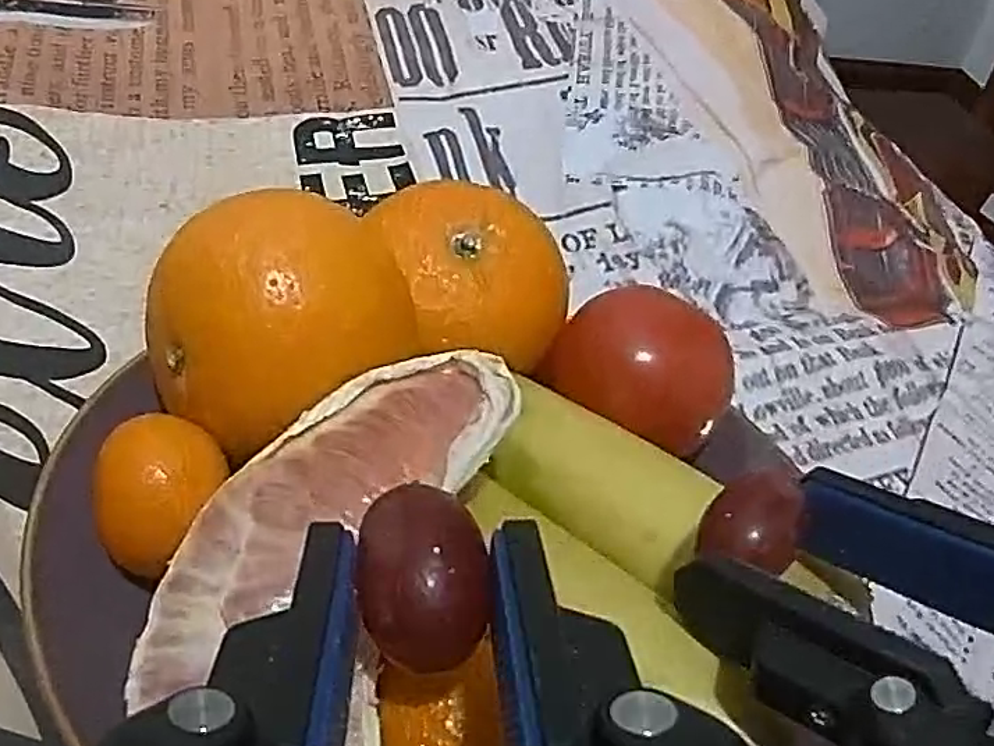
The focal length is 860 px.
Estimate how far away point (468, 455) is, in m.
0.153
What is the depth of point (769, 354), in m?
0.264
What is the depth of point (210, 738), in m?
0.073
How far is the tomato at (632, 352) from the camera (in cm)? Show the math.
True size ≈ 4.8 cm
Opposite edges: (569, 319), (728, 403)
Size in pixels = √((728 − 569)² + (403 − 319)²) = 180 px
Depth = focal length × true size / size in pixels = 860 × 4.8 / 180 = 22.9 cm
